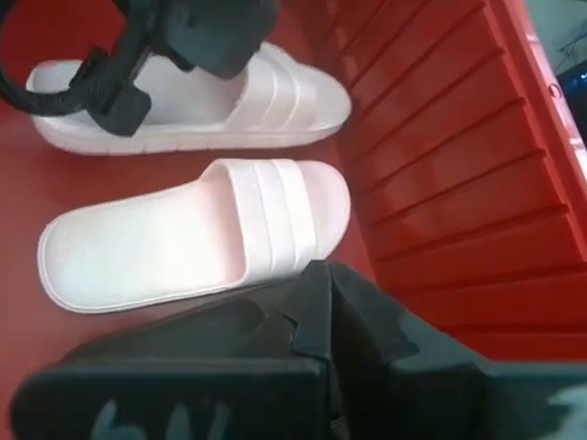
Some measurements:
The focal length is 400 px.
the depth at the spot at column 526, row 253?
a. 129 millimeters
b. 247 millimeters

b

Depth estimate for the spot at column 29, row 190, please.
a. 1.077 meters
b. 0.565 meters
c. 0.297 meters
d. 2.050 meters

c

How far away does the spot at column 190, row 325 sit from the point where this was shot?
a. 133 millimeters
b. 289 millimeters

b

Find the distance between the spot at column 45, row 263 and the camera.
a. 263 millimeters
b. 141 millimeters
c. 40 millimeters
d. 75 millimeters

a

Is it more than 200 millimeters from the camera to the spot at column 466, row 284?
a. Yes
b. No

a

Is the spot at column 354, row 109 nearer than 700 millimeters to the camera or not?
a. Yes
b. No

a

